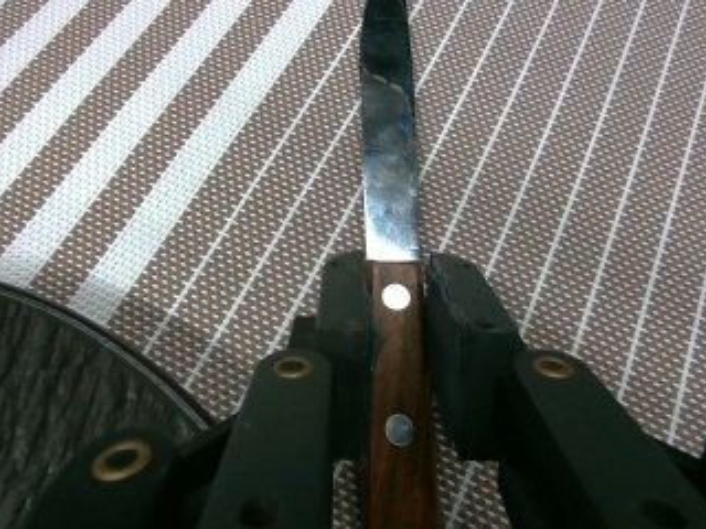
Give me the depth of point (x=43, y=47). Answer in millimeters. Return JSON.
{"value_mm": 144}
which one closer to camera, the striped placemat seen at (x=605, y=166) or point (x=7, y=389)? Return JSON.
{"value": "point (x=7, y=389)"}
In this picture, how far from the camera is the table knife seen at (x=389, y=166)? Answer in millimeters. Return JSON.
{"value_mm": 102}
Can you tell me whether point (x=14, y=479) or point (x=67, y=34) is closer to the camera? Return JSON.
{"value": "point (x=14, y=479)"}
Report the depth value at point (x=23, y=93). Answer in millimeters. Return JSON.
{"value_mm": 137}
Give me the depth of point (x=153, y=23). Answer in millimeters. Return JSON.
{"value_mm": 148}
Straight-line distance, the table knife seen at (x=389, y=166) to the striped placemat seen at (x=605, y=166)? Answer in millimeters. Return JSON.
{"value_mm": 69}
depth from camera for point (x=155, y=199)
Answer in millimeters. Return JSON.
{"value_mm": 125}
